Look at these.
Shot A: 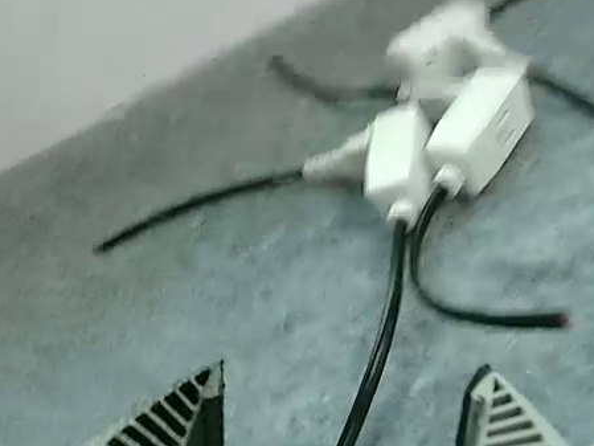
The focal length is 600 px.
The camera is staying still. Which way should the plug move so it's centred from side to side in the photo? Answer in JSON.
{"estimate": "left"}
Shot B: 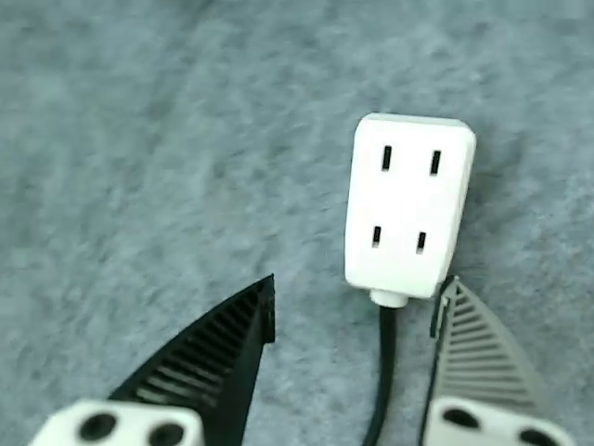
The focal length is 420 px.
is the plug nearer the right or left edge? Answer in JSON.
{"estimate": "right"}
